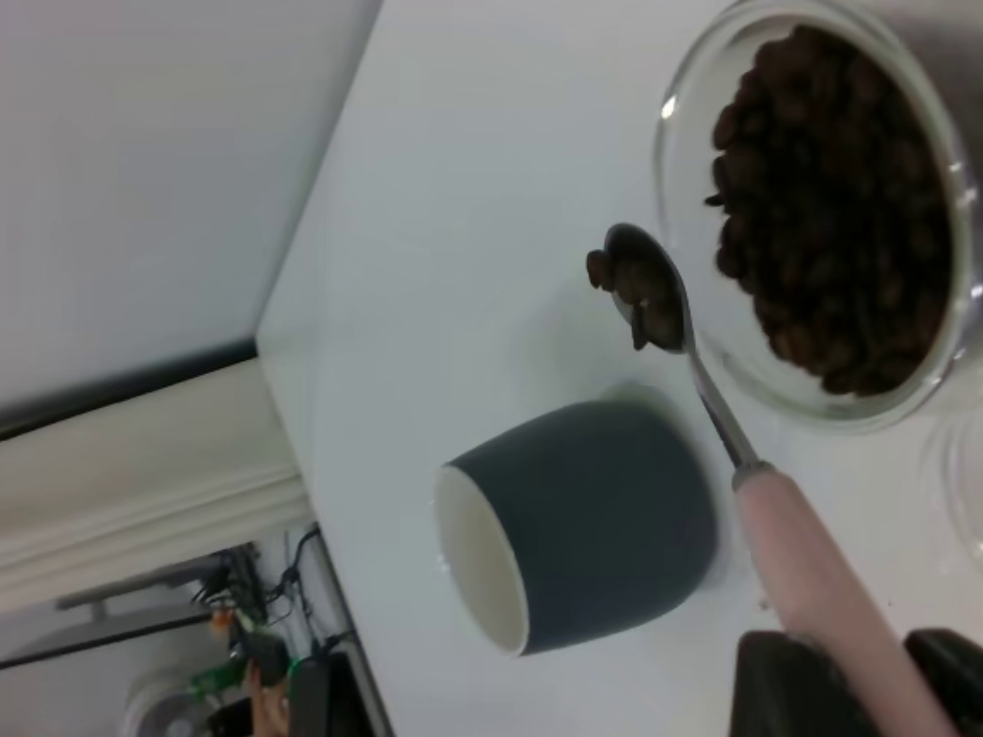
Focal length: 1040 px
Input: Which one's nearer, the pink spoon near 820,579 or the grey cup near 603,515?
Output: the pink spoon
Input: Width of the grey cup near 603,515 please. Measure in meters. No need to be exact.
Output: 0.11 m
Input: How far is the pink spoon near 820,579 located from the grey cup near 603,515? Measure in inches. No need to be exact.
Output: 10 in
